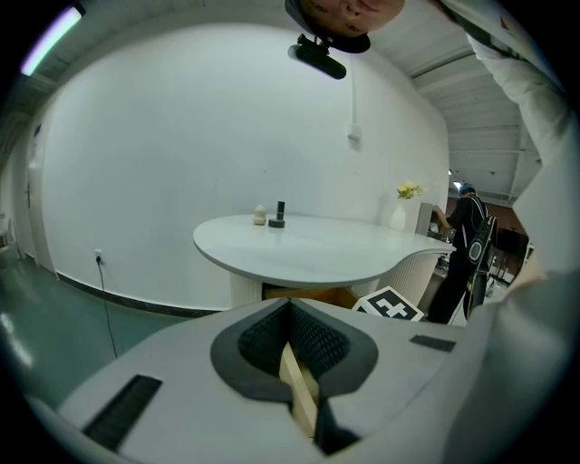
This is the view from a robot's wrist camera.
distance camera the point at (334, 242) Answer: Approximately 31.8 centimetres.
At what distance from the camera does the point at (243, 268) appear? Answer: Approximately 15.8 centimetres.
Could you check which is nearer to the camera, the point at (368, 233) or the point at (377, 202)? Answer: The point at (368, 233).
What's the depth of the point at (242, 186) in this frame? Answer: Approximately 66.8 centimetres.
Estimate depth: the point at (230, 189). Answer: Approximately 65.8 centimetres.
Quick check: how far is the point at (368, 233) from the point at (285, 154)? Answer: Approximately 56.9 centimetres.
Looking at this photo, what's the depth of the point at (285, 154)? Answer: Approximately 68.0 centimetres.
